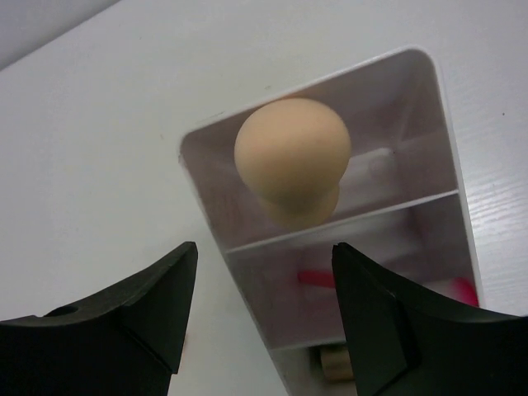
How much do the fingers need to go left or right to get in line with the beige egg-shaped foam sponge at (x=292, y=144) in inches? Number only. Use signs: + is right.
0.4
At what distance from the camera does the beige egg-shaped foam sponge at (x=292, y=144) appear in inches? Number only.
4.0
